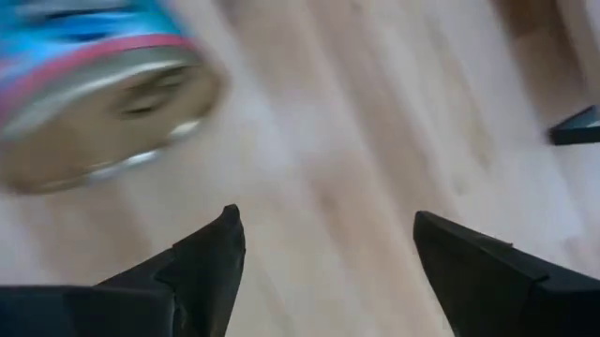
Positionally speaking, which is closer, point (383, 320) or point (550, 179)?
point (383, 320)

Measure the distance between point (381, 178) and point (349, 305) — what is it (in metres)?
0.08

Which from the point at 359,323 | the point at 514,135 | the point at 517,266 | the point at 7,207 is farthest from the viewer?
the point at 514,135

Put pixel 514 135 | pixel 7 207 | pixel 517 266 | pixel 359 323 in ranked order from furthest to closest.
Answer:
pixel 514 135 > pixel 359 323 > pixel 7 207 > pixel 517 266

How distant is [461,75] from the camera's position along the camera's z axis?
7.80 inches

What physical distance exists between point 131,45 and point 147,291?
0.212 ft

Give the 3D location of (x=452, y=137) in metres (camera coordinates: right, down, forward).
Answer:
(0.096, -0.021, 0.197)

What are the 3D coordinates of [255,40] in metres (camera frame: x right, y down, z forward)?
(-0.027, -0.072, 0.168)

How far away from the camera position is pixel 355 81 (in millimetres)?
181

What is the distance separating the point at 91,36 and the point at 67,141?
0.04 meters

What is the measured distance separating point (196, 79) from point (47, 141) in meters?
0.05

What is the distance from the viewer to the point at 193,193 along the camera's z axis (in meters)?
0.16

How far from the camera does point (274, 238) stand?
0.17m

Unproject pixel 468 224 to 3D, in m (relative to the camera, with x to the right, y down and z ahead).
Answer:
(0.108, 0.036, 0.200)

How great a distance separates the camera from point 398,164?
0.19 metres

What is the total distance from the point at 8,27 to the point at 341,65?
0.14 metres

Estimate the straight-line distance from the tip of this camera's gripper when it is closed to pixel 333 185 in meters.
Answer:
0.07

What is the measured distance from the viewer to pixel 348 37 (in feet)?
0.59

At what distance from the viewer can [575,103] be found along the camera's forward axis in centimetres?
22.0

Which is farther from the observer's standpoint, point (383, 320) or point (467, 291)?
point (383, 320)

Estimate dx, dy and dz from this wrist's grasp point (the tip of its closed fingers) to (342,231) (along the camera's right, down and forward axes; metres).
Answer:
(0.012, 0.018, 0.070)

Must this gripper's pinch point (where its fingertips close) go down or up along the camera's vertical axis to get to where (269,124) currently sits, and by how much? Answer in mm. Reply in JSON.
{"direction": "up", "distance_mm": 44}

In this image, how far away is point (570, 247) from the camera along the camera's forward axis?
21.9 centimetres

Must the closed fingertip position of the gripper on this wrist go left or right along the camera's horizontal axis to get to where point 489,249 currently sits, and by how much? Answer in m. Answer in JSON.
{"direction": "right", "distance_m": 0.035}

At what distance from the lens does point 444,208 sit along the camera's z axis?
0.20 metres

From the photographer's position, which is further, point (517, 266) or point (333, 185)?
point (333, 185)

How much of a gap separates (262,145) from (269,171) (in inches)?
0.60
